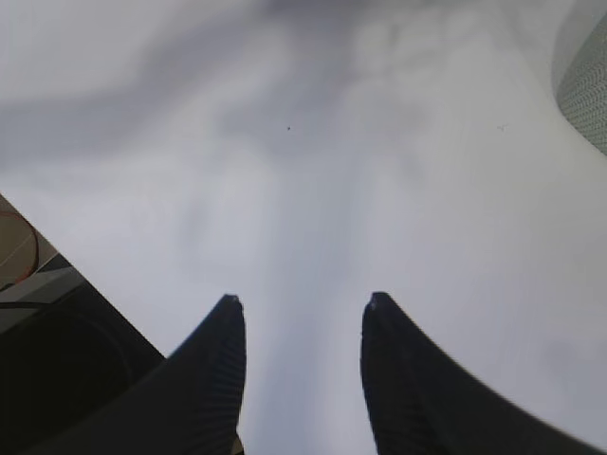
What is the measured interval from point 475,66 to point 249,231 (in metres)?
0.249

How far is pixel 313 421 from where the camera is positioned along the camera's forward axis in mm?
382

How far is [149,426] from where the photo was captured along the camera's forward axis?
6.6 centimetres

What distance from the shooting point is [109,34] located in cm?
41.6

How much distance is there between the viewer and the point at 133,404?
0.073 meters

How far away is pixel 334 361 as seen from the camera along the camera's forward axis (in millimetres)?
388

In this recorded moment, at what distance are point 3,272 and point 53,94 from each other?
2.955 feet

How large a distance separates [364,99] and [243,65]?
4.40 inches

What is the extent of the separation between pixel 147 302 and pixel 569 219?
366mm

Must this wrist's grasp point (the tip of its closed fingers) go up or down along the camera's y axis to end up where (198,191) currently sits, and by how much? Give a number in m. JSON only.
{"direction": "up", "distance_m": 0.041}

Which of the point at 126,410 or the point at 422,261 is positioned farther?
the point at 422,261

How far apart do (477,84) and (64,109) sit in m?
0.363

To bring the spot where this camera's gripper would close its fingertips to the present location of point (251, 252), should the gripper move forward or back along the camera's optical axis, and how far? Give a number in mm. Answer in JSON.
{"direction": "forward", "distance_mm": 275}

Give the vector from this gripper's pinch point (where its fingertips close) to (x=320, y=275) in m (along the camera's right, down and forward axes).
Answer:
(0.014, 0.031, 0.274)

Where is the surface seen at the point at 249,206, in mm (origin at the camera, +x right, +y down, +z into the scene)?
(-48, -3, 400)

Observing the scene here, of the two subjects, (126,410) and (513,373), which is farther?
(513,373)

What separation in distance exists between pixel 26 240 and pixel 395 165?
103.6 cm

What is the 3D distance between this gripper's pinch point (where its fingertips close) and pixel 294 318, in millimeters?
278

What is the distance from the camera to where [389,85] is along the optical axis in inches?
16.33

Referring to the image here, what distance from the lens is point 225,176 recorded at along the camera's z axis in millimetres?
403

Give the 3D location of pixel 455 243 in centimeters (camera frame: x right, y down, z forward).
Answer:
(12.9, 2.9, 40.1)

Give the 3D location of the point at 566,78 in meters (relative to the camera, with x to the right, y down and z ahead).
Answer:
(0.223, -0.112, 0.401)

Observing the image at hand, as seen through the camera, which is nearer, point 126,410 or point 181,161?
point 126,410

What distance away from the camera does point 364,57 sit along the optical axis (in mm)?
417

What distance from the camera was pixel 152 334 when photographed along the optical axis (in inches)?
15.25
